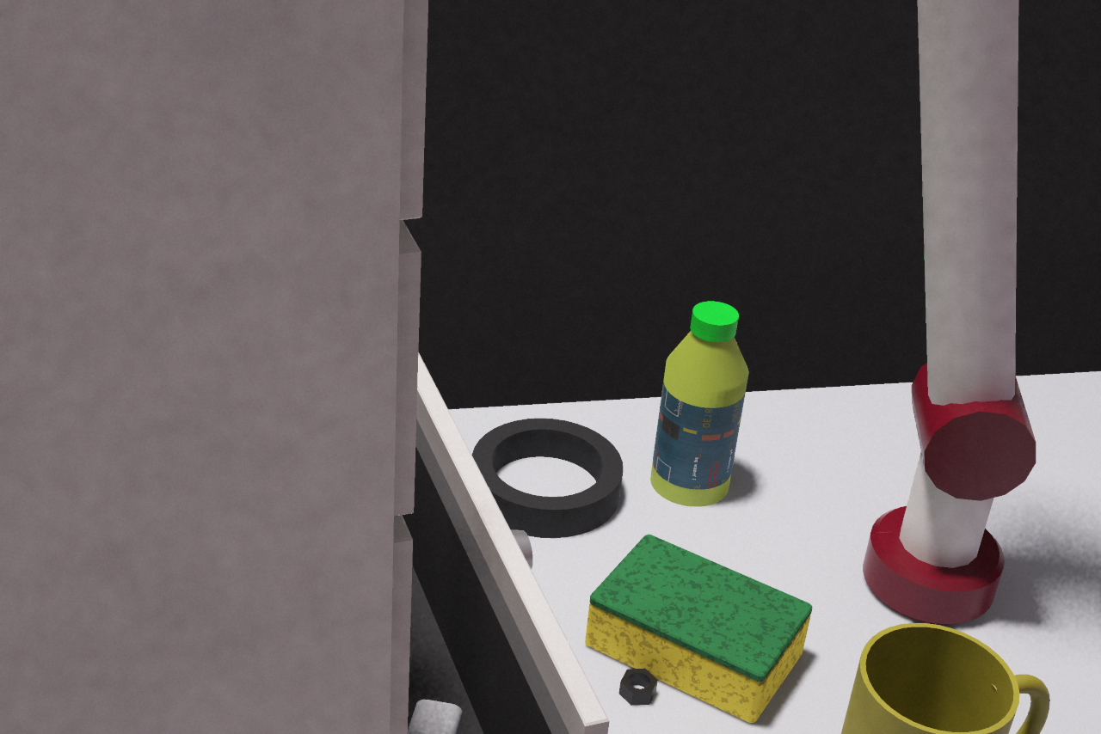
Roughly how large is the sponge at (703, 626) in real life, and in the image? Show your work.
True span ≈ 12.0 cm
Edge pixels: (604, 580), (791, 668)
Apparent span = sqrt((791 - 604)^2 + (668 - 580)^2) = 207 px
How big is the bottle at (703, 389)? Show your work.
True span ≈ 14.5 cm
Edge pixels: (687, 506), (716, 301)
Apparent span = sqrt((716 - 687)^2 + (506 - 301)^2) = 207 px
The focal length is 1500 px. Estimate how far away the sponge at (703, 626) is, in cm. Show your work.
Distance = focal length * true span / apparent span = 1500 * 12.0 / 207 = 87.0 cm
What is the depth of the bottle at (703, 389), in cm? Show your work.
Distance = focal length * true span / apparent span = 1500 * 14.5 / 207 = 105.1 cm
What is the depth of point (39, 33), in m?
0.42
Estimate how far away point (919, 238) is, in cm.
131.8
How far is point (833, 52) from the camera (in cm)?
120.0
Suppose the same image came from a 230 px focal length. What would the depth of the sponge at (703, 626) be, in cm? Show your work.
Distance = focal length * true span / apparent span = 230 * 12.0 / 207 = 13.3 cm
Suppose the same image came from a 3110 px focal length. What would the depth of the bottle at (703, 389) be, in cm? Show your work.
Distance = focal length * true span / apparent span = 3110 * 14.5 / 207 = 217.9 cm
